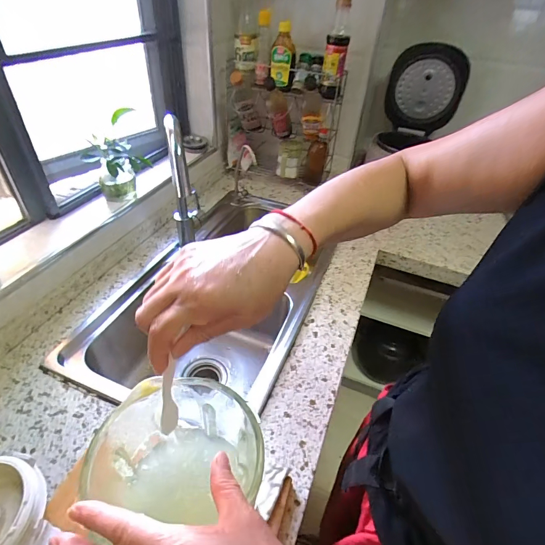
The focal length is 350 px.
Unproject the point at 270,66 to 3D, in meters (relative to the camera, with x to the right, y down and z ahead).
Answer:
(-0.004, -0.587, 0.993)

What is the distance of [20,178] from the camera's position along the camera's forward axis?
2.324 feet

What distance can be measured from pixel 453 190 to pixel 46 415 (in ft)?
2.15

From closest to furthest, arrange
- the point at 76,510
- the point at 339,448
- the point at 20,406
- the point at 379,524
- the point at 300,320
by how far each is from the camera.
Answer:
the point at 76,510
the point at 379,524
the point at 20,406
the point at 300,320
the point at 339,448

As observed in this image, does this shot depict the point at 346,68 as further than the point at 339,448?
No

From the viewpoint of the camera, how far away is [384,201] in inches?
14.03

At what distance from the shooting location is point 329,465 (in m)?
1.24

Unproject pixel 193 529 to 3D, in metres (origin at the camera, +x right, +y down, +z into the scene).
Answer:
(-0.049, 0.161, 0.218)

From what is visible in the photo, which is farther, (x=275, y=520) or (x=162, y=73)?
(x=162, y=73)

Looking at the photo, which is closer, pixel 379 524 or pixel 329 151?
pixel 379 524

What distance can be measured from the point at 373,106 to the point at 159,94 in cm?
72.8

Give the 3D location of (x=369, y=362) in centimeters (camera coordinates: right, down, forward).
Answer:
(37.7, 35.0, 135.0)

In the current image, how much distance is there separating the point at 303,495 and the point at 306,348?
257 millimetres

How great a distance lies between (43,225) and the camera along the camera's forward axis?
2.480ft

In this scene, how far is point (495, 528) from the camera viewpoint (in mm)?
217

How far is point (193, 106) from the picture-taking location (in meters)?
1.08

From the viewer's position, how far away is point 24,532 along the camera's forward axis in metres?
0.40

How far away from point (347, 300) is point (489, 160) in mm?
526

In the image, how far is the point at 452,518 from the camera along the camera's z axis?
0.26 m

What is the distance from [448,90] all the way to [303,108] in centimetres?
49.5

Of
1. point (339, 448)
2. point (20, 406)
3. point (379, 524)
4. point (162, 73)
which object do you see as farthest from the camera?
point (339, 448)

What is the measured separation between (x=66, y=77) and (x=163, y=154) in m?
0.44

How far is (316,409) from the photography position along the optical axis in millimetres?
594
